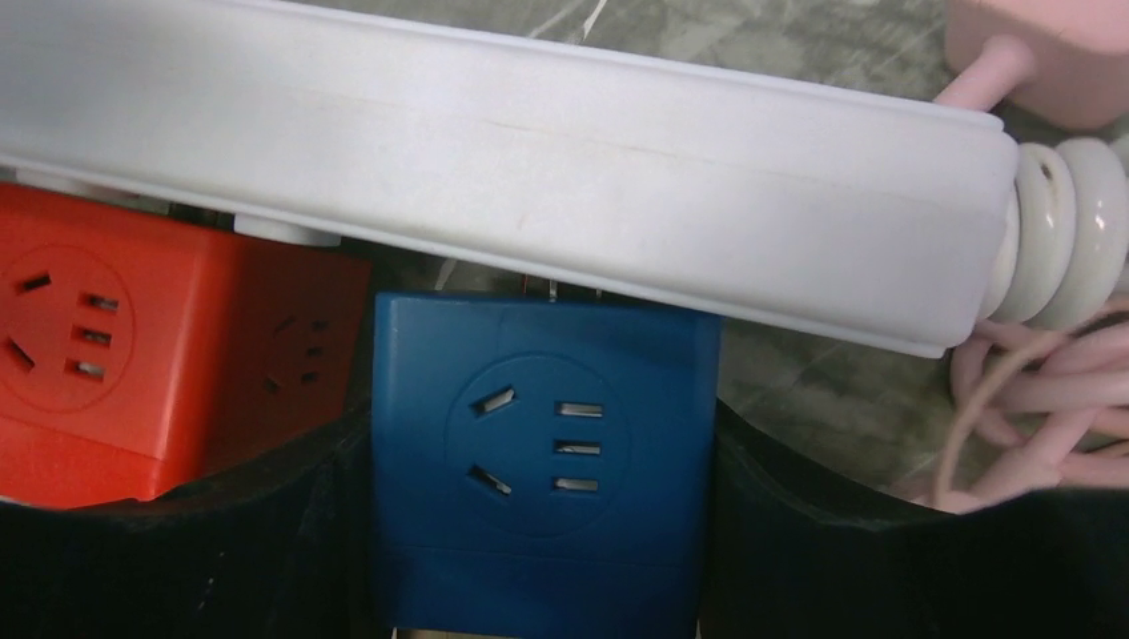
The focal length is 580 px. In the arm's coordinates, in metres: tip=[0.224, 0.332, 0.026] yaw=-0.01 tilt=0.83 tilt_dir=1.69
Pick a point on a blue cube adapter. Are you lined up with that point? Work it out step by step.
Blue cube adapter: at (542, 398)
Spot straight below the gripper: (552, 389)
Gap right in the image ≈ 0.008 m
Gap up in the image ≈ 0.008 m
Image right, in the arm's axes = (cos(yaw), sin(yaw)) = (cos(-0.01), sin(-0.01)) = (1.000, -0.010)
Image up, in the arm's axes = (-sin(yaw), cos(yaw)) = (0.010, 1.000)
Move = gap right × image right + gap up × image up = 0.008 × (1.000, -0.010) + 0.008 × (0.010, 1.000) = (0.008, 0.008) m
New position = tip + move = (0.224, 0.332) + (0.008, 0.008) = (0.232, 0.340) m
Distance to move = √(0.008² + 0.008²) = 0.011 m
Lined up (within 0.02 m)? 0.011 < 0.02, so yes
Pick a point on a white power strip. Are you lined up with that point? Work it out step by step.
White power strip: at (770, 200)
Spot straight below the gripper: (552, 389)
Gap right in the image ≈ 0.042 m
Gap up in the image ≈ 0.038 m
Image right, in the arm's axes = (cos(yaw), sin(yaw)) = (cos(-0.01), sin(-0.01)) = (1.000, -0.010)
Image up, in the arm's axes = (-sin(yaw), cos(yaw)) = (0.010, 1.000)
Move = gap right × image right + gap up × image up = 0.042 × (1.000, -0.010) + 0.038 × (0.010, 1.000) = (0.042, 0.038) m
New position = tip + move = (0.224, 0.332) + (0.042, 0.038) = (0.266, 0.370) m
Distance to move = √(0.042² + 0.038²) = 0.057 m
Lined up (within 0.02 m)? 0.057 ≥ 0.02, so no
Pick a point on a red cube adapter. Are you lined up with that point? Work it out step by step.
Red cube adapter: at (177, 325)
Spot straight below the gripper: (552, 389)
Gap right in the image ≈ -0.058 m
Gap up in the image ≈ 0.019 m
Image right, in the arm's axes = (cos(yaw), sin(yaw)) = (cos(-0.01), sin(-0.01)) = (1.000, -0.010)
Image up, in the arm's axes = (-sin(yaw), cos(yaw)) = (0.010, 1.000)
Move = gap right × image right + gap up × image up = -0.058 × (1.000, -0.010) + 0.019 × (0.010, 1.000) = (-0.058, 0.020) m
New position = tip + move = (0.224, 0.332) + (-0.058, 0.020) = (0.166, 0.352) m
Distance to move = √((-0.058)² + 0.020²) = 0.061 m
Lined up (within 0.02 m)? 0.061 ≥ 0.02, so no
